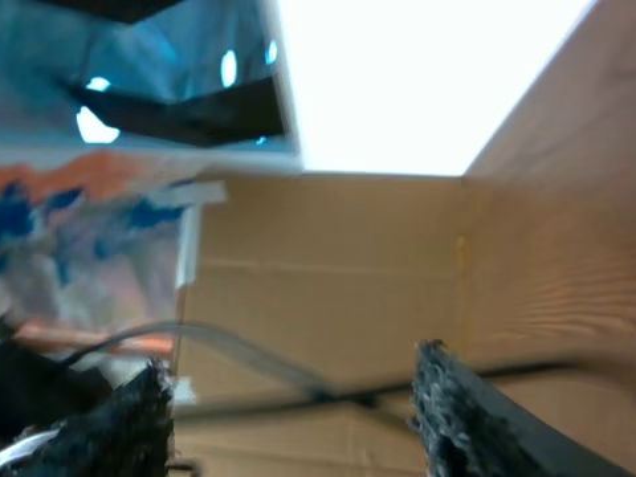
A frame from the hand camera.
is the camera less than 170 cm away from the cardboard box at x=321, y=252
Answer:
yes
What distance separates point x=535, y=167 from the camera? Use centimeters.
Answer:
about 60.6 cm
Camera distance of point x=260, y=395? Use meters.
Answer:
about 0.873 m
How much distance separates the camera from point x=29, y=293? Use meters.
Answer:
about 0.943 m
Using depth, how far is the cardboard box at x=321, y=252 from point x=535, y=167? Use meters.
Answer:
about 0.457 m
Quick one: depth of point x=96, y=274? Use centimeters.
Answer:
about 94.8 cm
